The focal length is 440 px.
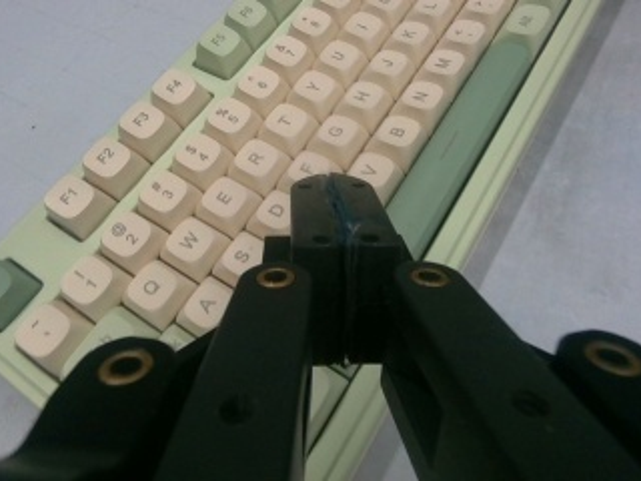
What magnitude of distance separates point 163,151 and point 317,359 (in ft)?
0.358

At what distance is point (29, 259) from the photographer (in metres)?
0.146

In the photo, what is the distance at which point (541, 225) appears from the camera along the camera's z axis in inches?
6.43

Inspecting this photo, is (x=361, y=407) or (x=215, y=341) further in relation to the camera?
(x=361, y=407)

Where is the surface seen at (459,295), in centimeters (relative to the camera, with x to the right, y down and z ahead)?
(2.4, 0.9, 7.5)

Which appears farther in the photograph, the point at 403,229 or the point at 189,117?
the point at 189,117

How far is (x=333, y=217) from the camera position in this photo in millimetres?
97

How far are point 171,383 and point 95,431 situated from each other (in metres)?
0.011

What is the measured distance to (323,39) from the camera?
0.177 meters

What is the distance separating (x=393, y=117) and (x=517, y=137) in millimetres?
45

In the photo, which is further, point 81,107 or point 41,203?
point 81,107

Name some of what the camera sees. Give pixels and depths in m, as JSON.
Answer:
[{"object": "long green space bar", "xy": [465, 125], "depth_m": 0.153}]

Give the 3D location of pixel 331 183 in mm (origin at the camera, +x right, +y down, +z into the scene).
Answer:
(3, -15, 115)

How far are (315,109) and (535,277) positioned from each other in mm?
99

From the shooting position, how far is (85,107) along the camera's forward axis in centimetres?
22.3

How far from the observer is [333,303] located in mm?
88

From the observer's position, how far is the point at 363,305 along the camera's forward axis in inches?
3.46

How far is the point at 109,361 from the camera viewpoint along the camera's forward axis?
2.43 inches
